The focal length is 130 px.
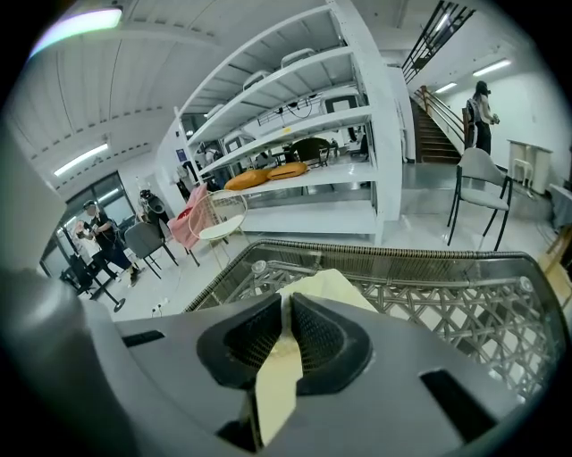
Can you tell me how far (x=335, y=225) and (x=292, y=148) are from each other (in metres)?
1.105

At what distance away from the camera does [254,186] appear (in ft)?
4.021

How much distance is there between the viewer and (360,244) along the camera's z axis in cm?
112.5

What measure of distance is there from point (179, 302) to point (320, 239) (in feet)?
5.216

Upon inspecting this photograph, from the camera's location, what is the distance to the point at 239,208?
2232mm

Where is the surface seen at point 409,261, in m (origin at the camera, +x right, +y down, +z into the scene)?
(0.190, 0.051, 0.164)

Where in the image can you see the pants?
(286, 357)

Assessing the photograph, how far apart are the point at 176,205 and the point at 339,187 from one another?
4433mm

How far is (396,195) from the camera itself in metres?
1.084

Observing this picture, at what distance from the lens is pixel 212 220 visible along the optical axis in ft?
5.649

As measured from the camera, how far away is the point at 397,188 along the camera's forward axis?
3.446ft

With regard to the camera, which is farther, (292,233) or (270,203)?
(270,203)

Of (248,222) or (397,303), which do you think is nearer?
(397,303)

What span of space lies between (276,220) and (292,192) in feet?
2.031

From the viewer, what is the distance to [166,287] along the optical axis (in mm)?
1281

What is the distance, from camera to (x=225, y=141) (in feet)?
4.315

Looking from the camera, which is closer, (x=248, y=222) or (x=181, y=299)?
(x=181, y=299)

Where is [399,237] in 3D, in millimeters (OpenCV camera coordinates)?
(1033, 89, 1037)
